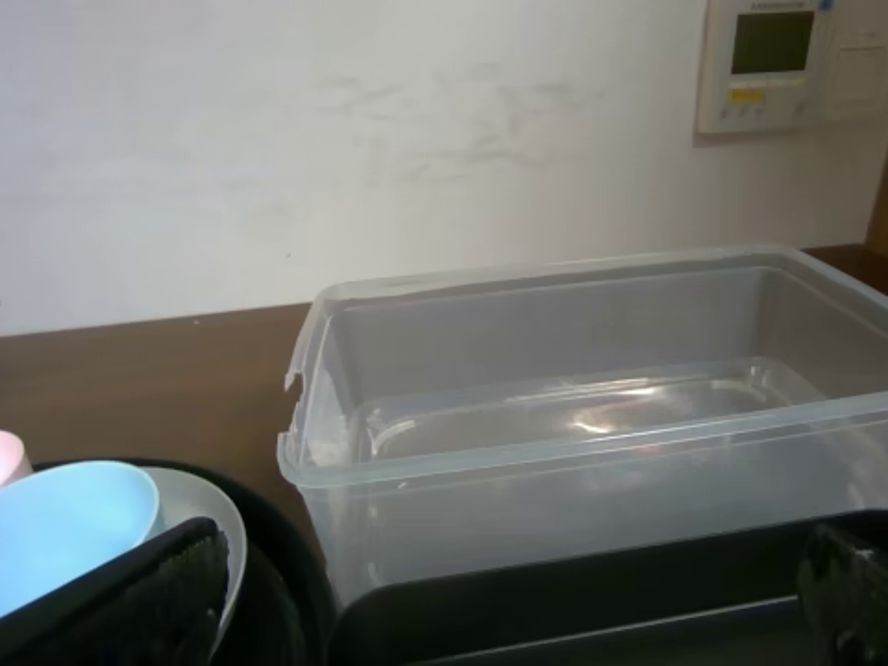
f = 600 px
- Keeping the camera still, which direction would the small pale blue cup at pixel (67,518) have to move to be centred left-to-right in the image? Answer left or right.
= right
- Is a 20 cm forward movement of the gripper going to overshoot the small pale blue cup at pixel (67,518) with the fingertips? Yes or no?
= yes
